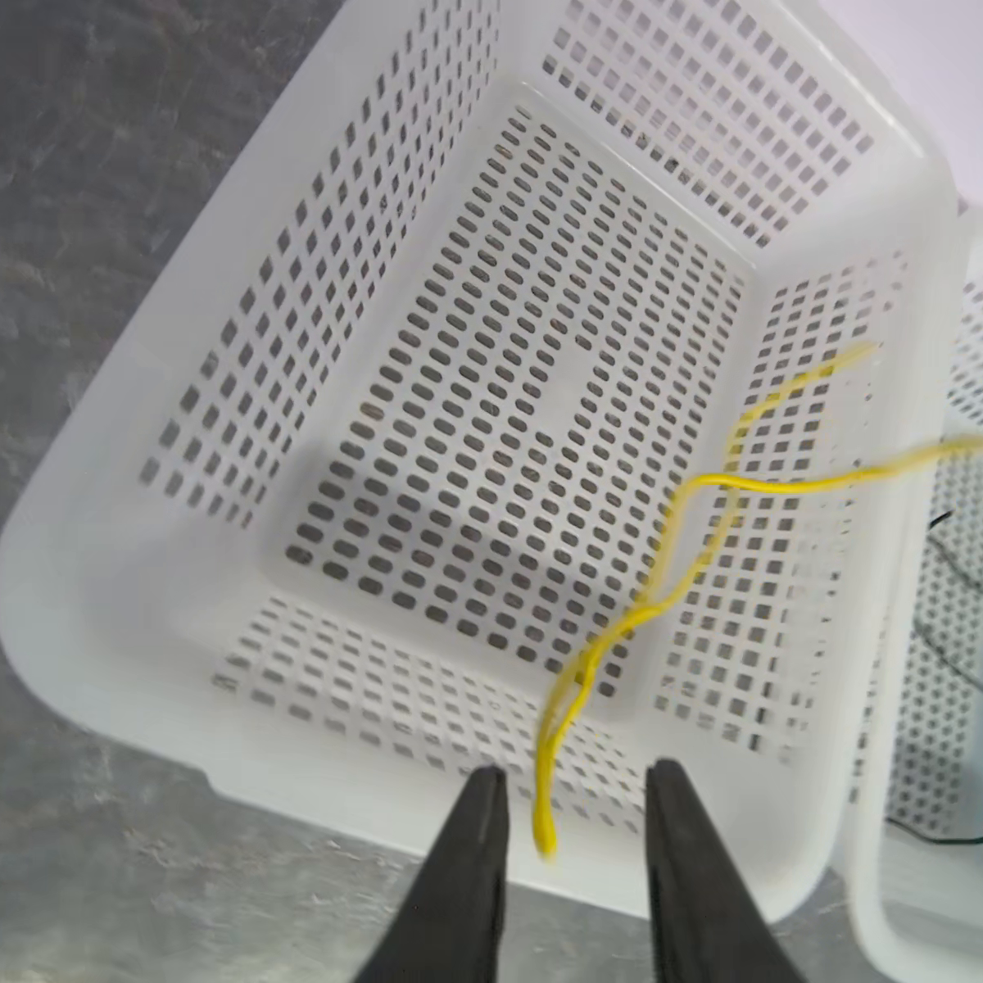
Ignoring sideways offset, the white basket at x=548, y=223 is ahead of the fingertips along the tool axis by 267 mm.
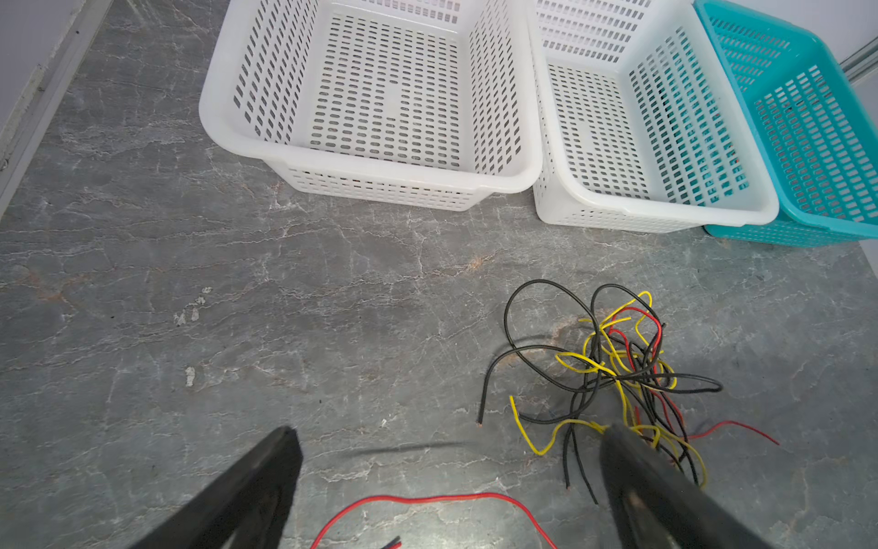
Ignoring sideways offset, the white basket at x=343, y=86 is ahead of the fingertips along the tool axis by 365 mm.
